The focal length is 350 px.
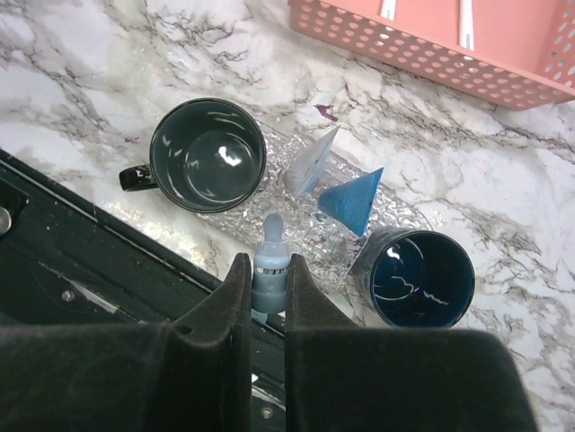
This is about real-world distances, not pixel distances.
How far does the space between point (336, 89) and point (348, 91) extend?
1.3cm

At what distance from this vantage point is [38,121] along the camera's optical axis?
35.3 cm

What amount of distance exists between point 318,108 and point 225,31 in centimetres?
12.4

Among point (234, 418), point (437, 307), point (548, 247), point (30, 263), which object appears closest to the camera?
point (234, 418)

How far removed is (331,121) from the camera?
0.371m

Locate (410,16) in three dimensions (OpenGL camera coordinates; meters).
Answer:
(0.126, 0.212, -0.367)

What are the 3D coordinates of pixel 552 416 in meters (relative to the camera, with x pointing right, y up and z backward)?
(0.302, -0.227, -0.400)

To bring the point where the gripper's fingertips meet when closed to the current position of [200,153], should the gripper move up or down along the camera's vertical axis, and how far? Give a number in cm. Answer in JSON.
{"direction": "up", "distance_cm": 8.4}

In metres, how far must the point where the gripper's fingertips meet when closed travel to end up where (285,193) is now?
0.226

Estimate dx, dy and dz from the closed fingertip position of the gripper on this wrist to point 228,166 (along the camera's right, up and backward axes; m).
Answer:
(-0.056, 0.072, -0.205)

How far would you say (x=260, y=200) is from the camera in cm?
36.9

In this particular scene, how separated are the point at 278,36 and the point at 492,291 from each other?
362 mm

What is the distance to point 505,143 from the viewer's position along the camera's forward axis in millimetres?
384

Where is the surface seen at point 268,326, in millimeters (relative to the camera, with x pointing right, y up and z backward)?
(-24, -115, -378)

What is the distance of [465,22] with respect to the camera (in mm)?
363

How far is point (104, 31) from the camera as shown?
13.91 inches

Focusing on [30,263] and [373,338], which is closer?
[373,338]

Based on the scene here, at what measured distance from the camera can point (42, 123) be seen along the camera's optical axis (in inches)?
13.90

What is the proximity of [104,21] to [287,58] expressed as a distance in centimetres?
18.9

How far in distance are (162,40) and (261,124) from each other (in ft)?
0.434

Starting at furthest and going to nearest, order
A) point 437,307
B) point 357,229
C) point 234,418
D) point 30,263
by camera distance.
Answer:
point 30,263
point 437,307
point 357,229
point 234,418

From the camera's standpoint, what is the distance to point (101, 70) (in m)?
0.355

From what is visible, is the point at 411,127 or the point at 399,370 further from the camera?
the point at 411,127

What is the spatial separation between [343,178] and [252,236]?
0.114 m

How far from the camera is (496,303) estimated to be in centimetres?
39.1

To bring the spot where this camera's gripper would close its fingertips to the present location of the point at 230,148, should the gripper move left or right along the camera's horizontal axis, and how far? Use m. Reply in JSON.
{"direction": "left", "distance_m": 0.054}

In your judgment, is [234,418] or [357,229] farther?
[357,229]
